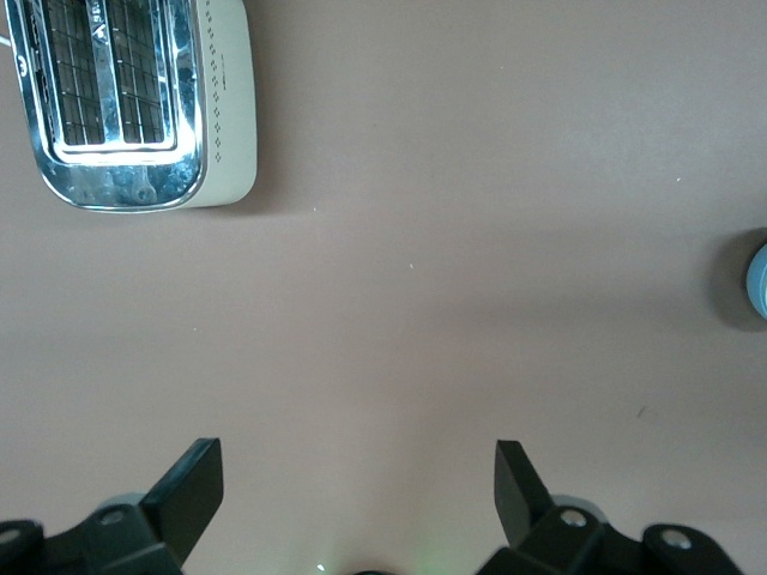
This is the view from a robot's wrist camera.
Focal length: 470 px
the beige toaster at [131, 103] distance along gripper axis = 26.2 cm
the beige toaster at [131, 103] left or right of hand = left
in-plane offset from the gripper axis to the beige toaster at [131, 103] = 21.6 cm left, 20.7 cm up
